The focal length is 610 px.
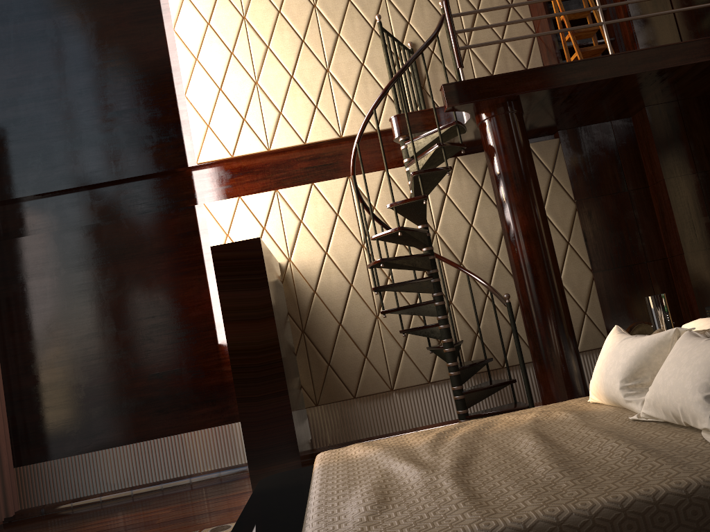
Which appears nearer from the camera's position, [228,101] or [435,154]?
[435,154]

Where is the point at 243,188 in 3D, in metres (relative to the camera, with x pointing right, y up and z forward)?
(-0.93, 0.65, 5.11)

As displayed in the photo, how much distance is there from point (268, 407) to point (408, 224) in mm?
2055

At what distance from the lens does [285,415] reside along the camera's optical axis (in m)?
3.61

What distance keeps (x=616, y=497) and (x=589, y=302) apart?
3.84m

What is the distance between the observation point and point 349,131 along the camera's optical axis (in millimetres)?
5091

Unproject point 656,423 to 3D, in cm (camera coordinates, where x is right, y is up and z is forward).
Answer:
(97, -51, 197)

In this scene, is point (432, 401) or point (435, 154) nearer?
point (435, 154)

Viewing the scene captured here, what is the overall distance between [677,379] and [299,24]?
437cm

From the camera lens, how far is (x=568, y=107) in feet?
14.9

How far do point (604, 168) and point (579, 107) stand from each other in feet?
2.45

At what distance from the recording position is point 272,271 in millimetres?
4142

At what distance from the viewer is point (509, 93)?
4.08 meters

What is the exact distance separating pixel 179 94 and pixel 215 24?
67cm

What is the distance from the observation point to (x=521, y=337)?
4939mm

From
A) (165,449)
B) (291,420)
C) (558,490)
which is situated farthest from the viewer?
(165,449)

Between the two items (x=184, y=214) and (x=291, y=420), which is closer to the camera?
(x=291, y=420)

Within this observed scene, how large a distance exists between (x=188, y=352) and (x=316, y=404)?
1.09 meters

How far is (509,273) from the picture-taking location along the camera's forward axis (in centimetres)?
500

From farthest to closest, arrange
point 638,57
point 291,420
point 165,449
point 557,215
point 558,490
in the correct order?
1. point 557,215
2. point 165,449
3. point 638,57
4. point 291,420
5. point 558,490

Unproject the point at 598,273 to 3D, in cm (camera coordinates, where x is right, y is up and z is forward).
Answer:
(198, -6, 501)

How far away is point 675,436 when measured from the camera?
5.81ft

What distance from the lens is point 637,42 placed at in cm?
481
